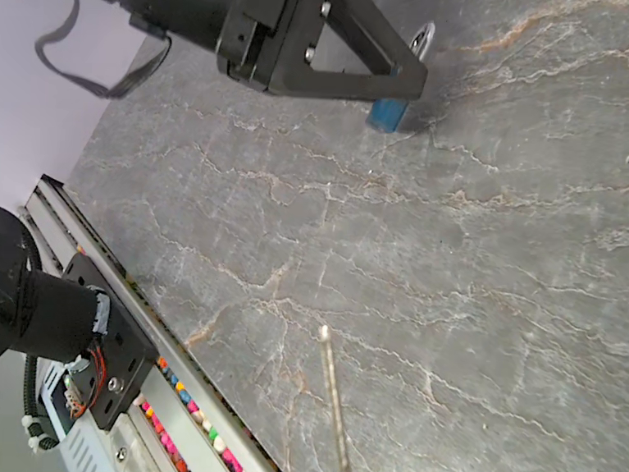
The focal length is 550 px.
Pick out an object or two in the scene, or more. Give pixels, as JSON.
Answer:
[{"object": "key", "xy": [339, 436]}]

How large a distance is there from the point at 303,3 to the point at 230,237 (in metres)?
0.196

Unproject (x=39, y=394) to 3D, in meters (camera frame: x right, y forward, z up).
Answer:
(-0.251, 0.526, -0.138)

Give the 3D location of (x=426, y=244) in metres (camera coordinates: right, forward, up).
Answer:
(0.063, 0.298, -0.005)

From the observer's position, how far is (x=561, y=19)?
0.962ft

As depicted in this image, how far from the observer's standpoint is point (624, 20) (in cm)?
26.8

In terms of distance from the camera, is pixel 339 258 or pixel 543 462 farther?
pixel 339 258

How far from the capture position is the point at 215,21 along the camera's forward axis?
0.900ft

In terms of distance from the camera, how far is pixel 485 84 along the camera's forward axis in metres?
0.312

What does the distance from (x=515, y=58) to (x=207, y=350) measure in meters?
0.266

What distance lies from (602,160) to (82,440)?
16.65 inches

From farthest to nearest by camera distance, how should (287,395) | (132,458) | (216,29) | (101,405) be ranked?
(101,405), (132,458), (287,395), (216,29)

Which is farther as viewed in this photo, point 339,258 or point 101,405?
point 101,405

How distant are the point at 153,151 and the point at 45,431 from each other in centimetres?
26.0

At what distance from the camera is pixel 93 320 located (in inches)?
18.61

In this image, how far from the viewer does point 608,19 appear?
0.274m

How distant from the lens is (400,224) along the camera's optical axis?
0.316 meters

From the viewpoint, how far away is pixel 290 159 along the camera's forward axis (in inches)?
16.05
